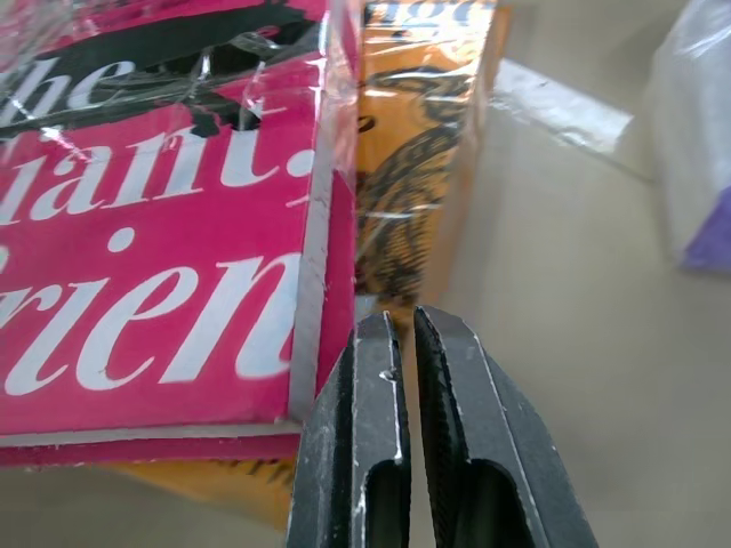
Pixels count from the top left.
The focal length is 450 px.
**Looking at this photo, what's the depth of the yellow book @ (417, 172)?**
approximately 127 millimeters

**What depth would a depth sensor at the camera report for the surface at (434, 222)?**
approximately 120 millimeters

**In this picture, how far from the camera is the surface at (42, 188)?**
approximately 124 millimeters

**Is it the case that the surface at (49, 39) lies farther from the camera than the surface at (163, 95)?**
yes

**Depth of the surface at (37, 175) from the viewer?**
approximately 127 millimeters

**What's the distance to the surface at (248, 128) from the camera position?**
approximately 118 millimeters

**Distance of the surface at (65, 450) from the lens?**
approximately 98 millimeters

